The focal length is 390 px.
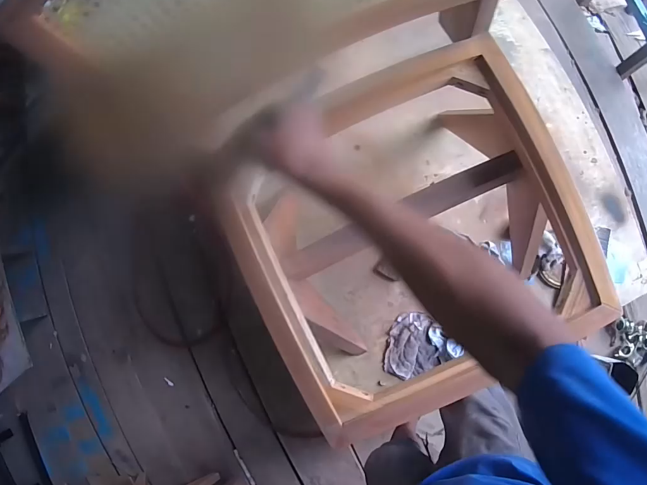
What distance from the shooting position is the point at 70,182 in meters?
1.695

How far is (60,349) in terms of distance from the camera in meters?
1.826

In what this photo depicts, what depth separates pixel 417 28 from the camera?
0.985 meters

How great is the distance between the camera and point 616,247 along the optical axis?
0.837m

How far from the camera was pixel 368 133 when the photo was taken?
100.6 centimetres

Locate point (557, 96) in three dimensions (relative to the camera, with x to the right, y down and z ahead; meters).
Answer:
(0.623, -0.438, 0.890)

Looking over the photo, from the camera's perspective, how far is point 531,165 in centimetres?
48.5

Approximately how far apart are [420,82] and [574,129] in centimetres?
65.5

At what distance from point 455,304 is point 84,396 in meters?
2.205

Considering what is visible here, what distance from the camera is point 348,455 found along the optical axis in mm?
1345

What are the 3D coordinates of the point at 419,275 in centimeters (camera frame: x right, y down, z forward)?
(7.9, 2.7, 31.2)

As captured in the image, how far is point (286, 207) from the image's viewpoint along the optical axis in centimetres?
79.3

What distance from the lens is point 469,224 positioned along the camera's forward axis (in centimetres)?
94.5

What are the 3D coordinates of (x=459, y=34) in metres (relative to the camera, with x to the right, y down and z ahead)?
(0.195, -0.339, 0.526)

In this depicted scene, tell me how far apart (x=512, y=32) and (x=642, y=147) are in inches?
32.78

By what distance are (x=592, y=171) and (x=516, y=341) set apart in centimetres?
88.4
